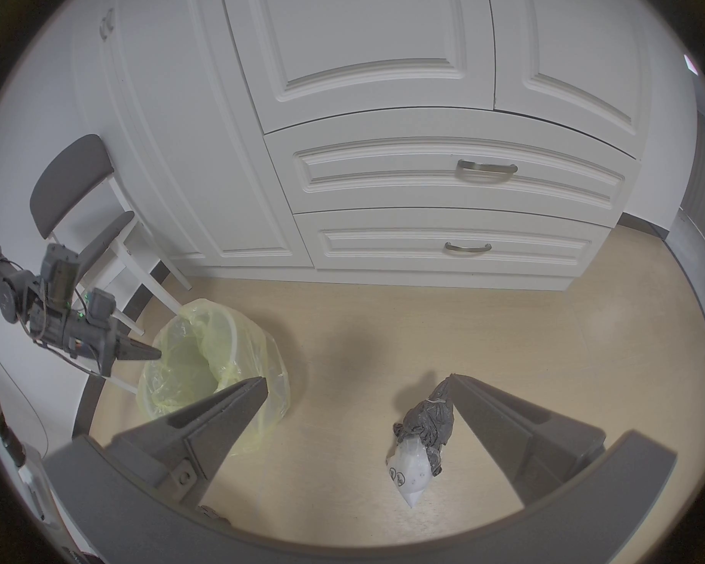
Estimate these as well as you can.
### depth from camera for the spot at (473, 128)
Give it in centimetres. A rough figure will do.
23 centimetres.

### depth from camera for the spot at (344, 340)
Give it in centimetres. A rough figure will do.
50 centimetres.

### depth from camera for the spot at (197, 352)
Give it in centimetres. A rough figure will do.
33 centimetres.

